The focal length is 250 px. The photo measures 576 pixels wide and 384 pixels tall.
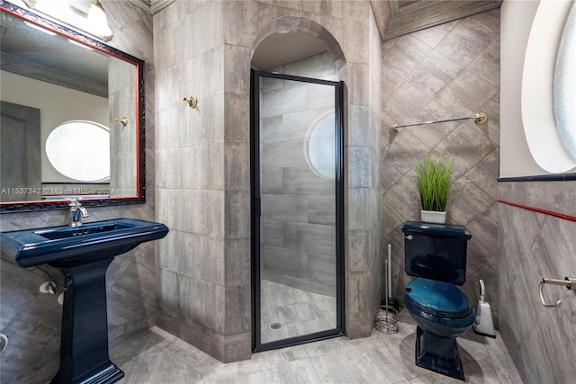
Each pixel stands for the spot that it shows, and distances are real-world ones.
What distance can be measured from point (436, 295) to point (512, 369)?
0.70 meters

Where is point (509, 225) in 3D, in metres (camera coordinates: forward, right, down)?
(1.77, 1.59, 0.24)

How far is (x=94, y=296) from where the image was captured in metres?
1.50

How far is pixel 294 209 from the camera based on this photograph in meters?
2.36

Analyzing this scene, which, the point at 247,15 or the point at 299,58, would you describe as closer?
the point at 247,15

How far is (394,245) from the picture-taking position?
7.95 feet

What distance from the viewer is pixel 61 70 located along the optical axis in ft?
5.29

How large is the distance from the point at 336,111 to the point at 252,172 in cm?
83

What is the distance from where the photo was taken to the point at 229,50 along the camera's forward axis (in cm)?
163

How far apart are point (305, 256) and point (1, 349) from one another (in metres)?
2.03

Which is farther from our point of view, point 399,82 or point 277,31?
point 399,82

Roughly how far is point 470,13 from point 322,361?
301 cm

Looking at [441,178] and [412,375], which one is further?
[441,178]

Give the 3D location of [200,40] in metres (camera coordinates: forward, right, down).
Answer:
(1.76, -0.62, -1.08)

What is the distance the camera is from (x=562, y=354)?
1.09 m

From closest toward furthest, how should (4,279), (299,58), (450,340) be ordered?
(4,279) < (450,340) < (299,58)

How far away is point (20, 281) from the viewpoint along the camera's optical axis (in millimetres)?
1440

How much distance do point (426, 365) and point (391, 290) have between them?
2.71 feet

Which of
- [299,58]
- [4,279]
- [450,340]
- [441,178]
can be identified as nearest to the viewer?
[4,279]

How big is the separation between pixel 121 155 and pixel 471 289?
3.11 m

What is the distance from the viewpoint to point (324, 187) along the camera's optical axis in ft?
7.00

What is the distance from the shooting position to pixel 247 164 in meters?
1.68

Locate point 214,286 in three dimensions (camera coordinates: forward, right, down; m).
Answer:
(1.71, -0.51, 0.65)
